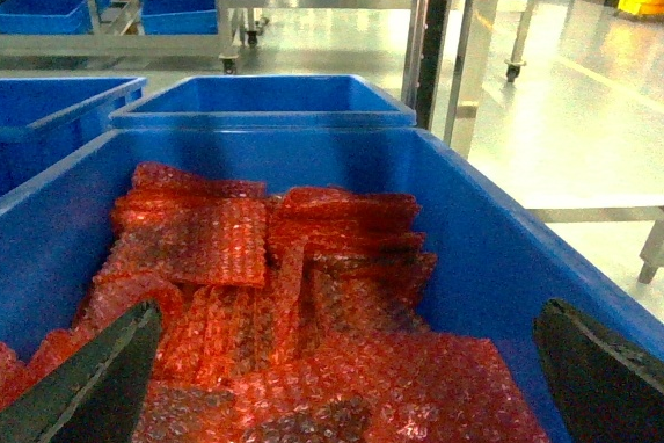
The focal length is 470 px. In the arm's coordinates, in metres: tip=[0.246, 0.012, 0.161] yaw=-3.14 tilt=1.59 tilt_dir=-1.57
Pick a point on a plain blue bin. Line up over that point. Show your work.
Plain blue bin: pixel (503, 262)
Where the gripper would land: below the picture
Gap right in the picture ≈ 0.116 m
Gap up in the picture ≈ 0.163 m
Picture right, in the arm's axes = (cos(yaw), sin(yaw)) = (cos(-3.14), sin(-3.14)) = (-1.000, -0.002)
Picture up, in the arm's axes = (-sin(yaw), cos(yaw)) = (0.002, -1.000)
Move = gap right * picture right + gap up * picture up = 0.116 * (-1.000, -0.002) + 0.163 * (0.002, -1.000) = (-0.116, -0.163) m
Goal = tip + move = (0.246, 0.012) + (-0.116, -0.163) = (0.130, -0.151) m
Length of the move = sqrt((-0.116)^2 + (-0.163)^2) = 0.200 m
Lined up to begin with (within 0.02 m)? 0.200 >= 0.02, so no
